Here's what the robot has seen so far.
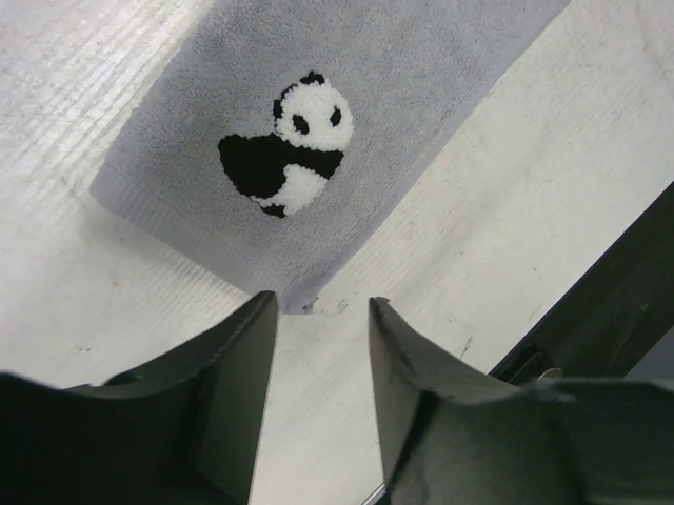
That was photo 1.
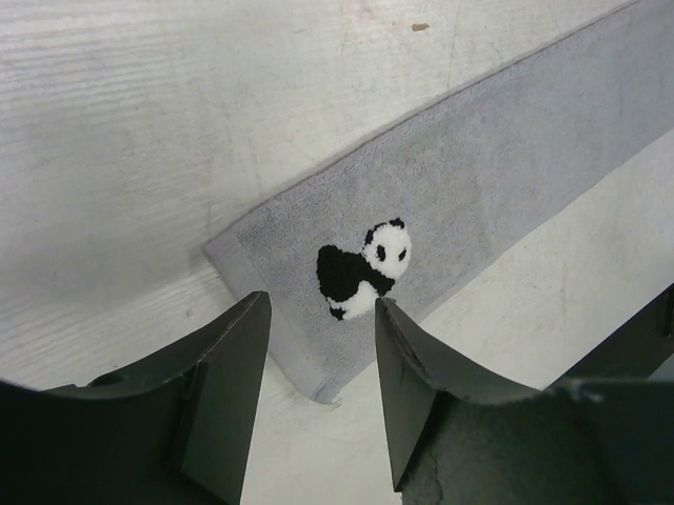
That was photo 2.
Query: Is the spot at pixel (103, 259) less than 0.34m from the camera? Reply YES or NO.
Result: YES.
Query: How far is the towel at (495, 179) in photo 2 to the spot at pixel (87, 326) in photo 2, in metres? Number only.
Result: 0.26
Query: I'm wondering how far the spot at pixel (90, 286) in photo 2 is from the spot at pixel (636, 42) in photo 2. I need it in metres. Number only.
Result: 0.44
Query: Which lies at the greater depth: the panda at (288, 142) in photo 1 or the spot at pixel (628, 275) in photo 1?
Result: spot at pixel (628, 275) in photo 1
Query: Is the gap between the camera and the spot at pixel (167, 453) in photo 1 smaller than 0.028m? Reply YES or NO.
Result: NO.
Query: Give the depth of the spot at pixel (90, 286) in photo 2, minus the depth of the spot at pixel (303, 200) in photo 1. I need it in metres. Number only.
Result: -0.04
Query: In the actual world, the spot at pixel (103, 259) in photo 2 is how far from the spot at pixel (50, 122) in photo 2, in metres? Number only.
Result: 0.06
